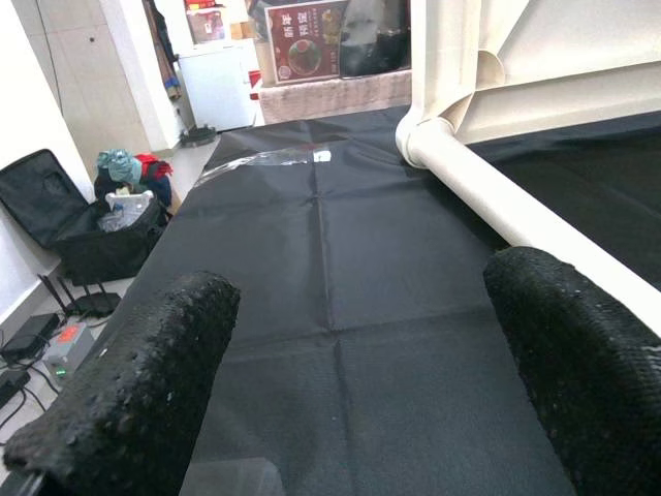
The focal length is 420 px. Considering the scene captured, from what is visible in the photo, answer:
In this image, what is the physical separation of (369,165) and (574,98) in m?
0.23

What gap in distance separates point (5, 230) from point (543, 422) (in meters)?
1.76

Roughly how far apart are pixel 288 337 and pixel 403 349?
0.06 metres

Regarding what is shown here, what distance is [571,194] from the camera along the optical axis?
0.34m

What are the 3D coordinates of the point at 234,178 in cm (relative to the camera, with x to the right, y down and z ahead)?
(-11.4, -7.8, 47.6)

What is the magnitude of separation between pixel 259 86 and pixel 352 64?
27.3 cm

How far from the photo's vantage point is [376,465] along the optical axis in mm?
161

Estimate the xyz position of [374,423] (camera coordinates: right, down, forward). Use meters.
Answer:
(0.017, 0.076, 0.178)

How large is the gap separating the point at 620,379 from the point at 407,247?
23.9cm

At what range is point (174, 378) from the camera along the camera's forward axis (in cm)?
6.8

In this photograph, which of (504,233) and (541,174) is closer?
(504,233)

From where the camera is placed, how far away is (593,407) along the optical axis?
0.07m

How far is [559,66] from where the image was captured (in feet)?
1.38

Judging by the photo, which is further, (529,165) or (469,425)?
(529,165)

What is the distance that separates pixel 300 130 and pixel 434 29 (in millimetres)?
305

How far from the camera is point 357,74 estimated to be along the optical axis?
109.8cm

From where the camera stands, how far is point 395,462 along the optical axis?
162 millimetres

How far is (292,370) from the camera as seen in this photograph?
20.9 cm

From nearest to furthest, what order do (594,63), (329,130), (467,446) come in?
(467,446)
(594,63)
(329,130)

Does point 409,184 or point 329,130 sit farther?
point 329,130

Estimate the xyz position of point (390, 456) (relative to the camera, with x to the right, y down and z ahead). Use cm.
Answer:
(2.2, 8.3, 16.4)

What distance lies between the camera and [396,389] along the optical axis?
7.57 inches

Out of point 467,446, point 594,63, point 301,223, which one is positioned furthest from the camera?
point 594,63
